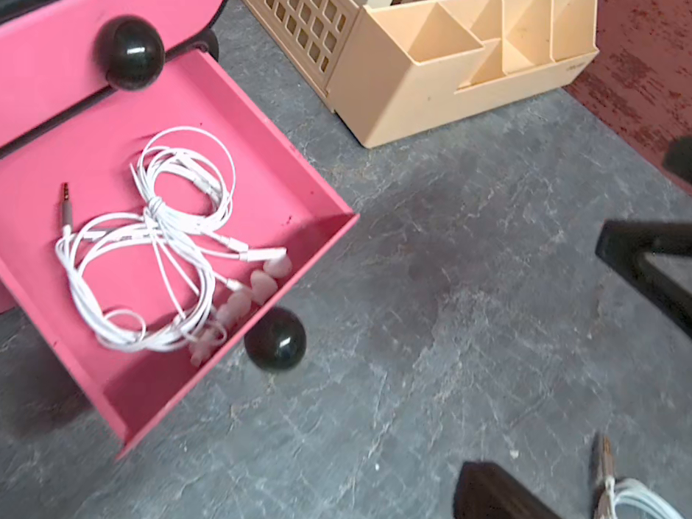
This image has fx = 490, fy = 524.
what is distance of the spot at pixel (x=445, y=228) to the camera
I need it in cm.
44.5
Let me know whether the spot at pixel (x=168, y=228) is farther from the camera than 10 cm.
Yes.
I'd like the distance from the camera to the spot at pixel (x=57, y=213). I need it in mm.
226
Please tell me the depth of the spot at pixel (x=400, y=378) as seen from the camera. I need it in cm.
35.3
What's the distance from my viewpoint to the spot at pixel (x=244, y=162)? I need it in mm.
302
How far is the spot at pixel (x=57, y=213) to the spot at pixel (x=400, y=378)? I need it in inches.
9.3
